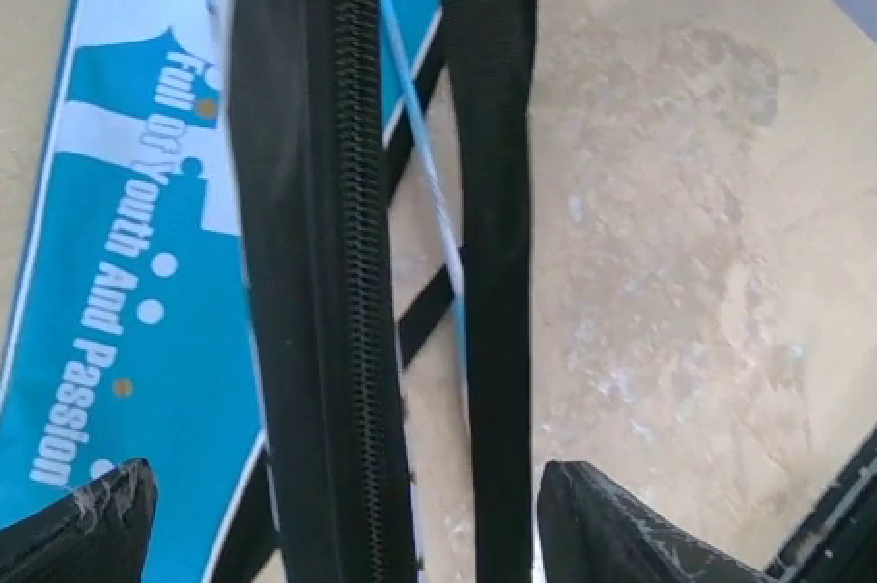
Which direction, right or left, in the camera's frame, would you tell someone to slide the gripper so it sits level with the black webbing strap at pixel column 501, row 265 side to side? right
If a plan requires the black webbing strap at pixel column 501, row 265 to be right of the gripper in the camera view, is that requirement met? yes
